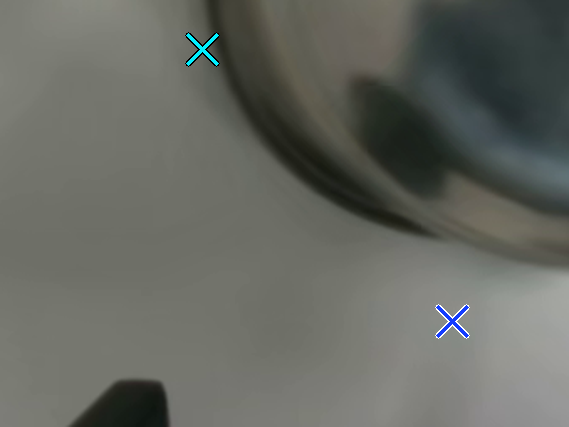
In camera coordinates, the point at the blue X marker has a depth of 196 millimetres.
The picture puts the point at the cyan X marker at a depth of 186 millimetres.
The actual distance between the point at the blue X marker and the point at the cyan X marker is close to 70 millimetres.
